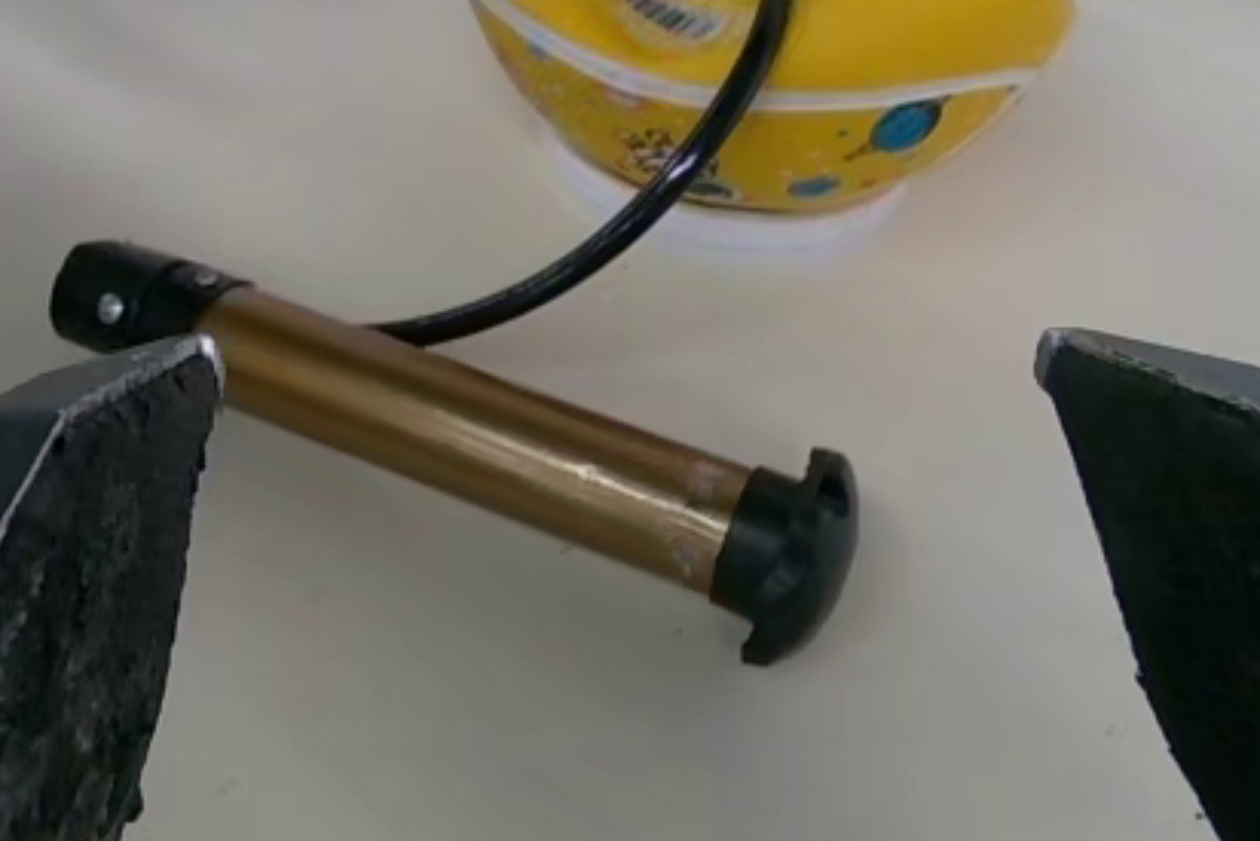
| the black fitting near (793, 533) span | 4.5 centimetres. |
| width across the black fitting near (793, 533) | 2.3 centimetres. |
